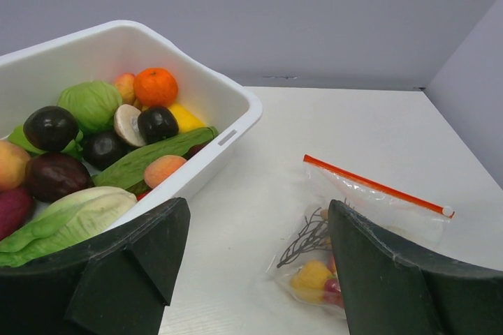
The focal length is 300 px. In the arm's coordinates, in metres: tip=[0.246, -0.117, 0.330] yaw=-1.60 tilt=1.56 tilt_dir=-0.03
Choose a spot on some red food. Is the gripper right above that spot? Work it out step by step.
Red food: at (2, 216)
Going straight down, the gripper lands at: (205, 332)
Offset right in the picture ≈ -0.272 m
Offset up in the picture ≈ 0.107 m
Picture right, in the arm's axes = (cos(yaw), sin(yaw)) = (cos(-1.60), sin(-1.60)) = (-0.029, -1.000)
Picture up, in the arm's axes = (-sin(yaw), cos(yaw)) = (1.000, -0.029)
Move = offset right × picture right + offset up × picture up = -0.272 × (-0.029, -1.000) + 0.107 × (1.000, -0.029) = (0.115, 0.269) m
New position = tip + move = (0.246, -0.117) + (0.115, 0.269) = (0.361, 0.152) m
Length of the move = √(0.115² + 0.269²) = 0.293 m
Lined up (within 0.02 m)? 0.293 ≥ 0.02, so no
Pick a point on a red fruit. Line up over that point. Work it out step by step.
Red fruit: at (333, 296)
Going straight down, the gripper lands at: (205, 332)
Offset right in the picture ≈ 0.168 m
Offset up in the picture ≈ 0.045 m
Picture right, in the arm's axes = (cos(yaw), sin(yaw)) = (cos(-1.60), sin(-1.60)) = (-0.029, -1.000)
Picture up, in the arm's axes = (-sin(yaw), cos(yaw)) = (1.000, -0.029)
Move = offset right × picture right + offset up × picture up = 0.168 × (-0.029, -1.000) + 0.045 × (1.000, -0.029) = (0.040, -0.169) m
New position = tip + move = (0.246, -0.117) + (0.040, -0.169) = (0.286, -0.286) m
Length of the move = √(0.040² + (-0.169)²) = 0.174 m
Lined up already (within 0.02 m)? 0.174 ≥ 0.02, so no
